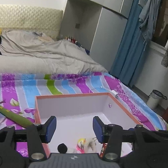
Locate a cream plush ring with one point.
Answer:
[90, 143]

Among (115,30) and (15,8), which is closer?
(15,8)

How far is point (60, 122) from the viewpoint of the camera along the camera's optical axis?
0.48 meters

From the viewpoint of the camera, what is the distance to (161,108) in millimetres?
1933

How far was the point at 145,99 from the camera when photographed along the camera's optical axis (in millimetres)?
2115

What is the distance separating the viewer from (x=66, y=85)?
0.74 meters

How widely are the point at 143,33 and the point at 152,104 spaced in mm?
1210

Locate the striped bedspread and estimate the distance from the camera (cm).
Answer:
(21, 86), 59.3 cm

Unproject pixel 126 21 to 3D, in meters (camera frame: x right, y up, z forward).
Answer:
(0.841, 1.217, 2.117)

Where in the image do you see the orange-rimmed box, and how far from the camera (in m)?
[71, 95], 0.481 m

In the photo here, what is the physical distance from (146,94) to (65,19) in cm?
200.2

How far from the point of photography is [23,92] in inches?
22.20

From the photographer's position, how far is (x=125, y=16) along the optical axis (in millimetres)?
2017

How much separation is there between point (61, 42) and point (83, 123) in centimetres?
99.8

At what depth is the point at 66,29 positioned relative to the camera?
2.01m

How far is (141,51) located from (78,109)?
1.98 m

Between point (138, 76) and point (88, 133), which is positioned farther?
point (138, 76)

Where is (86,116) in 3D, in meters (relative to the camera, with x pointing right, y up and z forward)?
(0.011, -0.147, 0.554)

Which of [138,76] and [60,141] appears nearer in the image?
[60,141]

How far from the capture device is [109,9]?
5.728ft
